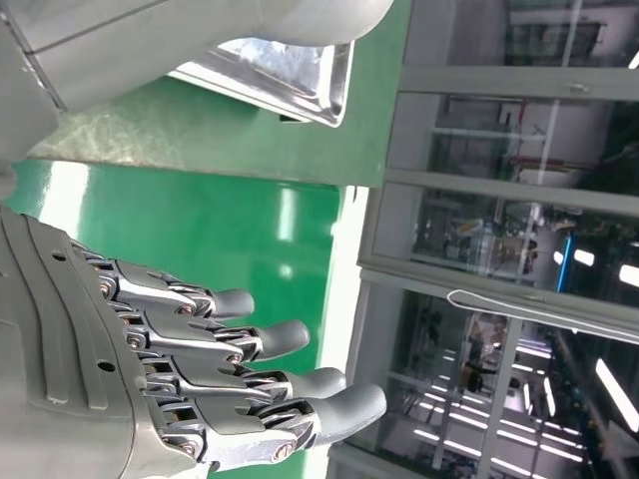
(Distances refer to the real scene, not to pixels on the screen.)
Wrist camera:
The estimated distance from the spot at [317, 335] to the spot at [271, 133] is 50.8 cm.
Looking through the camera, the spot at [331, 58] is about 37.1 cm away.
The spot at [212, 136] sits 37.1 cm from the camera.
In camera coordinates, the spot at [271, 133] has a depth of 45.7 cm.
The distance between the lens and the spot at [303, 152] is 52.7 cm.
